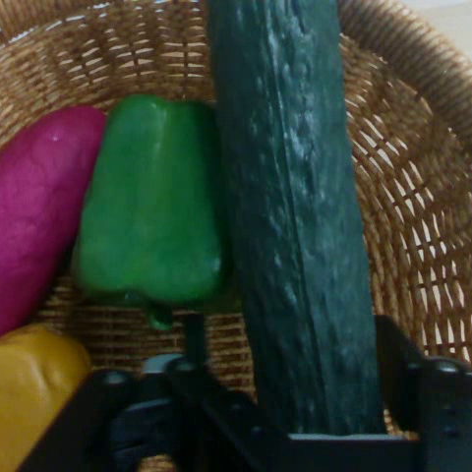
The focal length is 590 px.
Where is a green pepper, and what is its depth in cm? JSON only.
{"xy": [153, 207], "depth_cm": 20.9}
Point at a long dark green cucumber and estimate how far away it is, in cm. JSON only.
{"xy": [297, 197], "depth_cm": 16.7}
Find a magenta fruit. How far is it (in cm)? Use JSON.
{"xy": [21, 226], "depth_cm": 23.9}
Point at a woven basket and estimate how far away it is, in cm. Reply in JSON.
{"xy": [423, 197], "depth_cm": 22.0}
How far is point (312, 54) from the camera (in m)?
0.170
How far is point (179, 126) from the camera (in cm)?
21.3
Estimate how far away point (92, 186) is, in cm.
22.5
